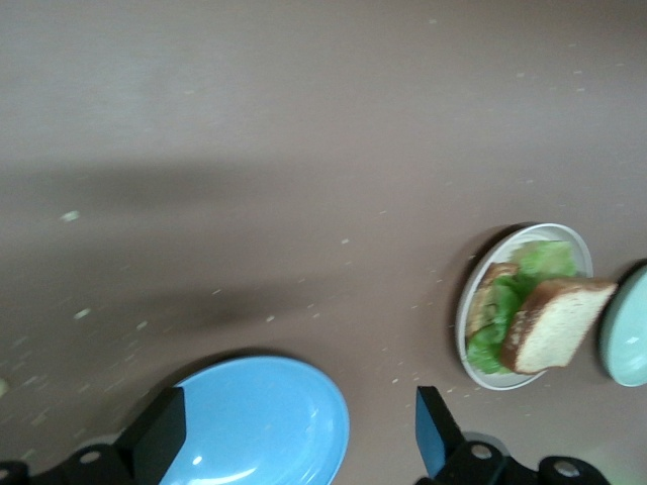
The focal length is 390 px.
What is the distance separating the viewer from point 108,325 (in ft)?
0.932

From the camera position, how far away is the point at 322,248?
34.0cm

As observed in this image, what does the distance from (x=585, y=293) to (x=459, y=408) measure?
7.82 inches

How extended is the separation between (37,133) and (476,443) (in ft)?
0.937

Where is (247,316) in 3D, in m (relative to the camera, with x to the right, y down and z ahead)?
(-0.067, 0.058, 0.327)

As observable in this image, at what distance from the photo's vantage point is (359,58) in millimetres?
311

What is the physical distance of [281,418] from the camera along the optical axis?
0.358 meters

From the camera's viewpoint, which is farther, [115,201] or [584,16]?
[584,16]

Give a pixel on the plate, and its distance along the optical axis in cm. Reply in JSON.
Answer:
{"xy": [503, 382], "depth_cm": 45.5}

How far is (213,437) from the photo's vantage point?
0.337 m

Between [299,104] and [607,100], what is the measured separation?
0.366 m

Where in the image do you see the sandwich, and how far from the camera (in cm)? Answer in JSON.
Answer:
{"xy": [541, 321], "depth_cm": 35.8}

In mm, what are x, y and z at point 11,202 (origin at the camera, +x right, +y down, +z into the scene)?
(-198, -28, 243)

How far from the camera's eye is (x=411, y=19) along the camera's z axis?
1.054ft

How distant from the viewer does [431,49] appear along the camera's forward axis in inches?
13.18

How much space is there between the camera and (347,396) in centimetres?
39.2

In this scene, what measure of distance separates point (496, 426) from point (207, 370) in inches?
15.54

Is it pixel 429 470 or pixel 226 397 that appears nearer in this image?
pixel 429 470

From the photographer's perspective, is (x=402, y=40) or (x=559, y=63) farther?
(x=559, y=63)
